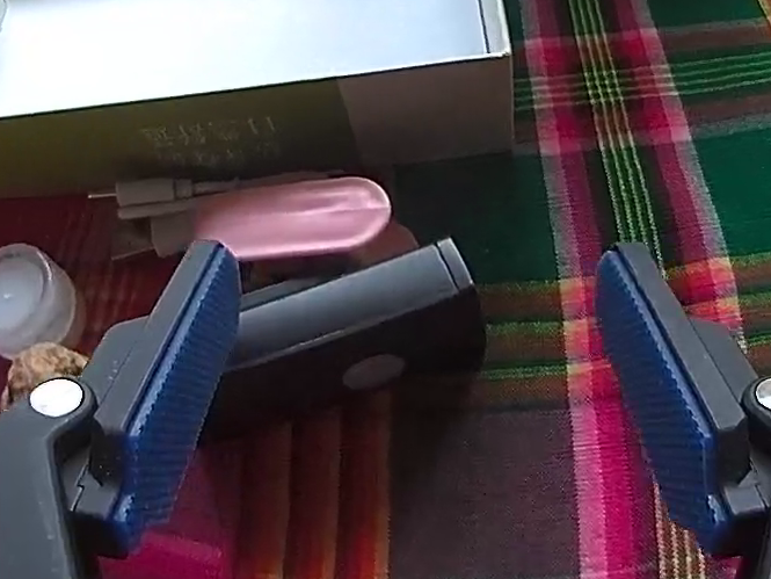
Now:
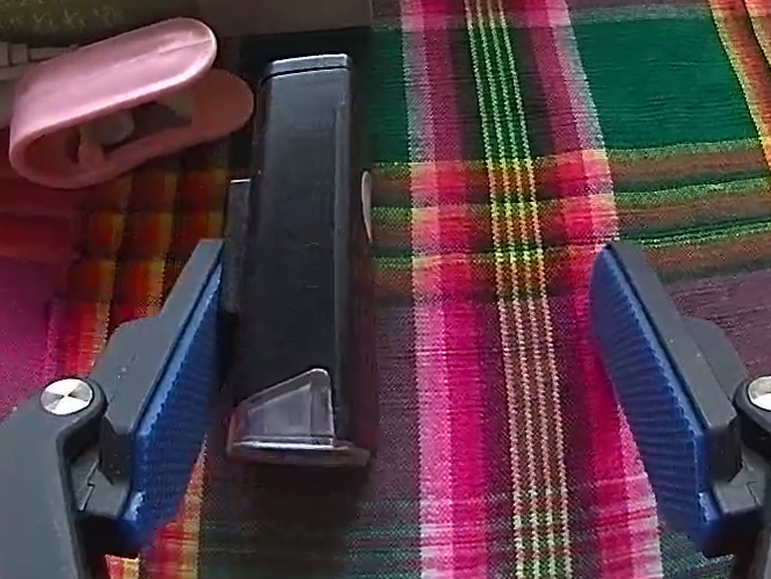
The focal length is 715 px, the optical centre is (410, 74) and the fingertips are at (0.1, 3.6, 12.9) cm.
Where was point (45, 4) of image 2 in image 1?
[208, 143]
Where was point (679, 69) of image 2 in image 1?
out of view
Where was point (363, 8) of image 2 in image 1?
[507, 137]
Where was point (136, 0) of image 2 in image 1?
[296, 137]
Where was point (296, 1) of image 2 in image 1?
[452, 137]
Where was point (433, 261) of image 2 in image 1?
[585, 368]
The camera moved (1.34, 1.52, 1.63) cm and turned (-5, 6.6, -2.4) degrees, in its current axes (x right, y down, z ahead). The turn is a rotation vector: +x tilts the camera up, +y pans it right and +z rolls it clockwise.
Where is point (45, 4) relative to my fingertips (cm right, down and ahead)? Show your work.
Match in image 1: (208, 143)
Lens distortion: too large to triangulate
Depth by eye ~ 14.2 cm
Right of the camera ~ -8.0 cm
Down from the camera ~ -1.5 cm
From the fingertips = (right, down, depth) - fingertips = (-8.0, -1.5, 14.2) - (0.1, 3.6, 12.9) = (-8.1, -5.1, 1.3) cm
Would the fingertips close on that exact spot? no
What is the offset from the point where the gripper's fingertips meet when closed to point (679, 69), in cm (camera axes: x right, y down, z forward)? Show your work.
Match in image 1: out of view, so can't triangulate
Depth by eye ~ 15.2 cm
Right of the camera ~ 6.0 cm
Down from the camera ~ -0.1 cm
From the fingertips = (right, down, depth) - fingertips = (6.0, -0.1, 15.2) - (0.1, 3.6, 12.9) = (5.9, -3.7, 2.3) cm
Would the fingertips close on that exact spot? no
